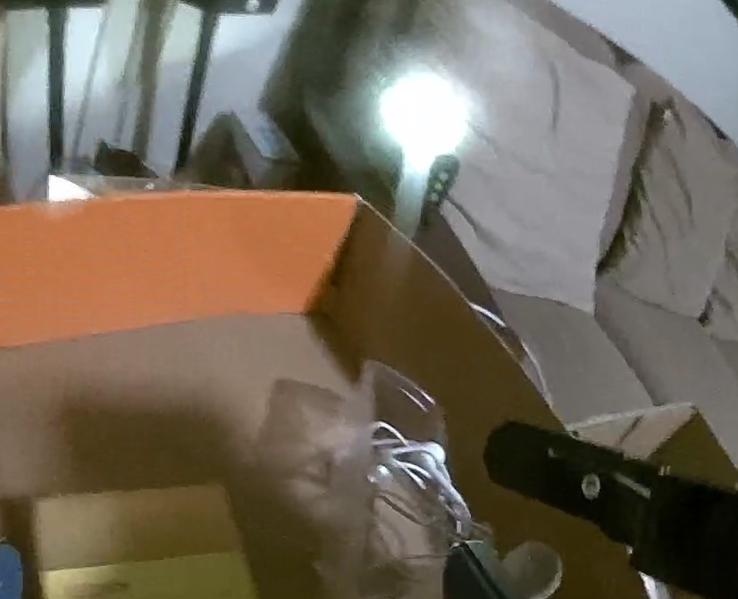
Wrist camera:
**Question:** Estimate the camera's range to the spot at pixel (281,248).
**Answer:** It's 34.1cm away.

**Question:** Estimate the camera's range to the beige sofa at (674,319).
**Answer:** It's 132.5cm away.

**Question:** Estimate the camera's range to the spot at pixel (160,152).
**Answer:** It's 100.6cm away.

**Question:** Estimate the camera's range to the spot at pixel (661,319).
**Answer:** It's 126.9cm away.

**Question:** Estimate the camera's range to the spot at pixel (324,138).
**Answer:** It's 78.7cm away.

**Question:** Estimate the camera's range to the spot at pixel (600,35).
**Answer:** It's 108.4cm away.

